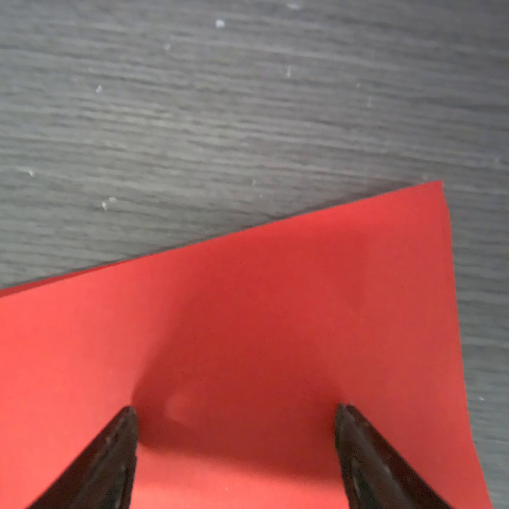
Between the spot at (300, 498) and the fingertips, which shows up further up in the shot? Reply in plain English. The fingertips are further up in the shot.
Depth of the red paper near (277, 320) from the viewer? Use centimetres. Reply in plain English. The camera is separated from the red paper by 8.9 cm.
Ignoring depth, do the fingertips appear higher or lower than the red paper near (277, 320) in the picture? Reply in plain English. The fingertips are lower in the picture.
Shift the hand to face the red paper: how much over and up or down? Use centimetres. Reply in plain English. The in-plane displacement between the gripper axis and the red paper amounts to 0.9 cm right and 3.2 cm up.
